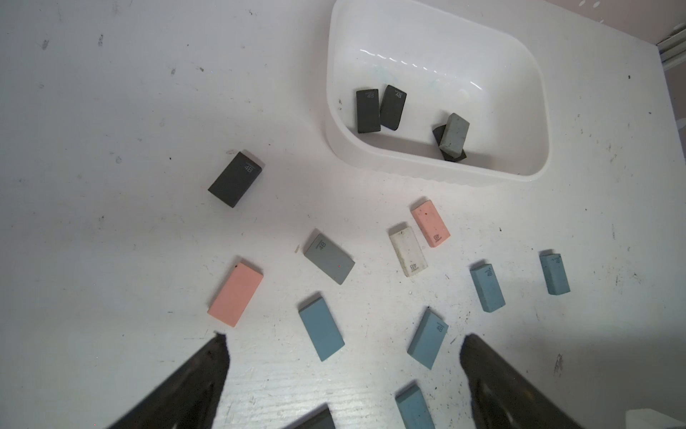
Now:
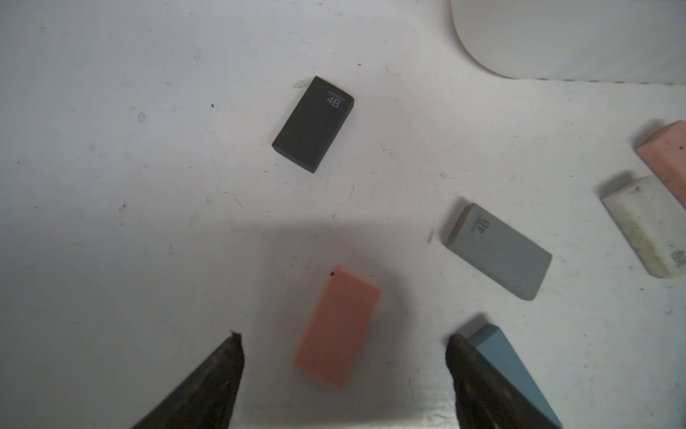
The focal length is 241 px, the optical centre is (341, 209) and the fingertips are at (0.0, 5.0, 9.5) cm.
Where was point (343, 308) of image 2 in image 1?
[240, 285]
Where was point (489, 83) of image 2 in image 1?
[343, 167]
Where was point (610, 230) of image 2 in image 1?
[391, 252]
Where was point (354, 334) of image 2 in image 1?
[244, 299]
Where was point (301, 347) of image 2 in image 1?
[213, 305]
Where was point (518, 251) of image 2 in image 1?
[338, 259]
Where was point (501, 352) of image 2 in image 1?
[320, 310]
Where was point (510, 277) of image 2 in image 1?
[331, 272]
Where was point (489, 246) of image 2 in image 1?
[323, 256]
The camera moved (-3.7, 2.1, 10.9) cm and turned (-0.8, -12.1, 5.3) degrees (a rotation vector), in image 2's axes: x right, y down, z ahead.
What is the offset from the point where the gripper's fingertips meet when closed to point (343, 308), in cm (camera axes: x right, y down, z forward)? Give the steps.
Same point in image 1: (240, 285)
Lens distortion: small, but non-square pixels can throw off triangulation
Estimated depth: about 11.0 cm
Right of the camera: about 0.1 cm
Down from the camera: about 4.2 cm
From the fingertips = (right, down, depth) - fingertips = (0.1, 4.2, 11.0) - (0.0, 5.0, 9.5) = (0.1, -0.8, 1.5) cm
If I closed now, would that point be between the fingertips? no
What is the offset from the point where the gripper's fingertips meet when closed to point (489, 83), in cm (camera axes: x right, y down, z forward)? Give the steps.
Same point in image 1: (343, 167)
Lens distortion: small
Corrected for the turn = (343, 167) rotated by (0.8, 12.1, -5.3) degrees = (391, 160)
Disparity in x = 391 - 489 = -98 px
Pixels from centre = 391 - 341 = 50 px
Depth = (focal length * move right - pixels from centre * move ahead) / disparity = (241 * (-3.7) - 50 * 10.9) / (-98) = (-891.7 - 545) / (-98) = -1436.7 / (-98) = 14.7 cm
Right of the camera: about 9.0 cm
Down from the camera: about -7.2 cm
From the fingertips = (right, down, depth) - fingertips = (9.0, -7.2, 14.7) - (0.0, 5.0, 9.5) = (9.0, -12.2, 5.2) cm
If I closed now, would that point be between the fingertips? no
